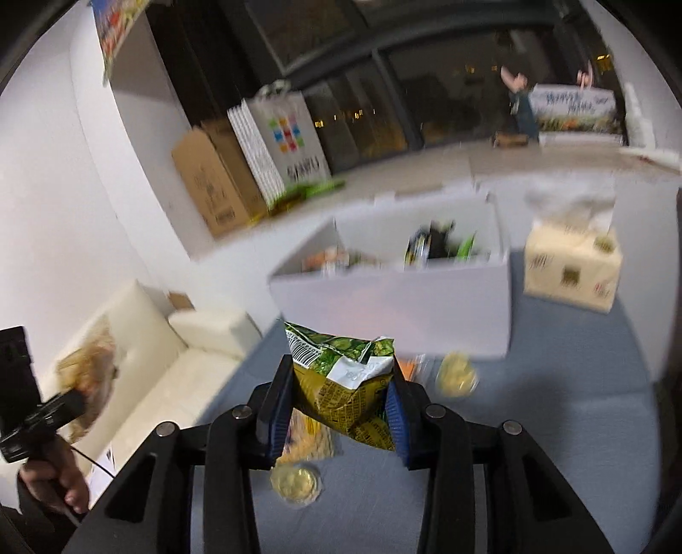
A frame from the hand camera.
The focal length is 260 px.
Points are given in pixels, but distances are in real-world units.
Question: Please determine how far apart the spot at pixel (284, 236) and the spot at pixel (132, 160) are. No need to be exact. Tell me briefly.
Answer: About 72 cm apart.

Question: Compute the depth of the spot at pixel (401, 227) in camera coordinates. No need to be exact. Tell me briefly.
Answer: Roughly 41 cm.

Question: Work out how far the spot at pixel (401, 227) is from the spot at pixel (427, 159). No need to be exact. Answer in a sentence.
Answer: The distance is about 37 cm.

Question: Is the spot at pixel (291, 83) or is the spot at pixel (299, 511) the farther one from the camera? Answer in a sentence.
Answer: I think the spot at pixel (291, 83).

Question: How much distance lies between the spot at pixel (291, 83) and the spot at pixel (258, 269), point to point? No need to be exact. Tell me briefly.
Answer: Straight line: 78 cm.

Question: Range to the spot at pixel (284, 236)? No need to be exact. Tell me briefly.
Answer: 58 cm.

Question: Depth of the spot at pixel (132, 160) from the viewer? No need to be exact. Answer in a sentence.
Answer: The depth is 64 cm.

